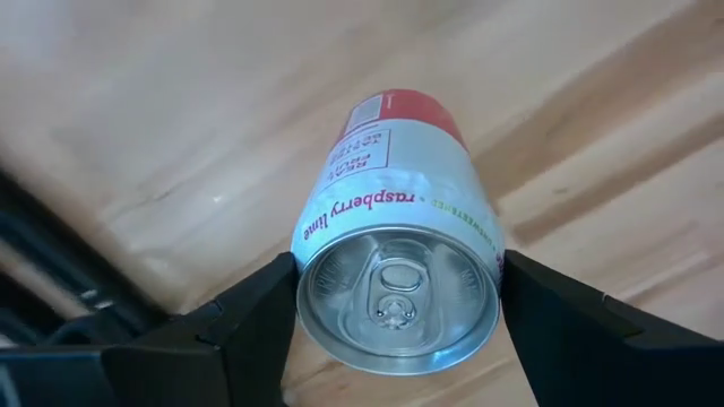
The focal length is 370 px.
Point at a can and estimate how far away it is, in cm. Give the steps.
Pixel: (398, 247)
Edge pixels: (294, 232), (501, 232)
Apparent size = 501 - 294 = 207 px
True size ≈ 5.8 cm
Depth = focal length · true size / apparent size = 370 · 5.8 / 207 = 10.4 cm
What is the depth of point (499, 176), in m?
0.224
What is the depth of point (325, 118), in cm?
20.2
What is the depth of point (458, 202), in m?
0.096
